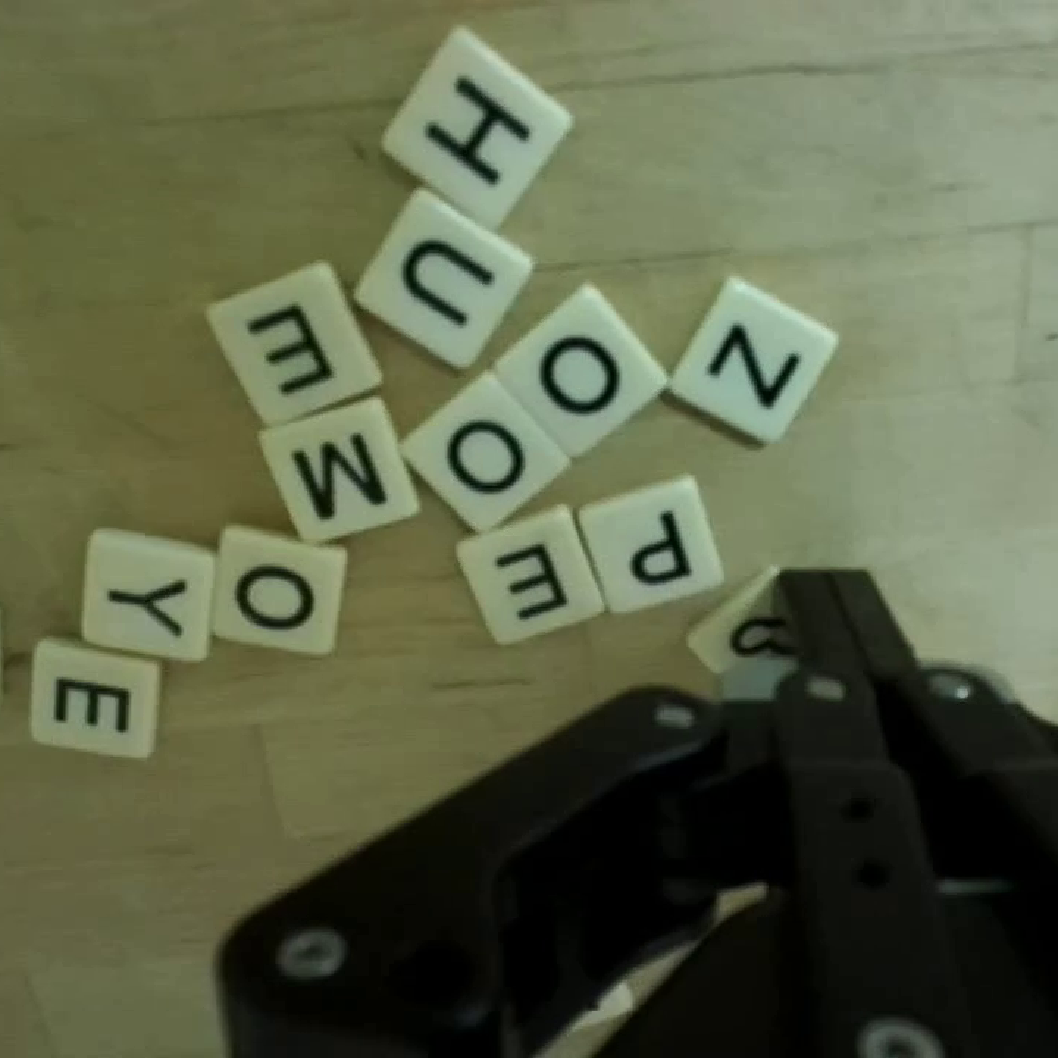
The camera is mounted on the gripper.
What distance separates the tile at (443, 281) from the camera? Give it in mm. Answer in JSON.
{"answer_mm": 149}
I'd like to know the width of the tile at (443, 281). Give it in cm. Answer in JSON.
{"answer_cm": 1.9}
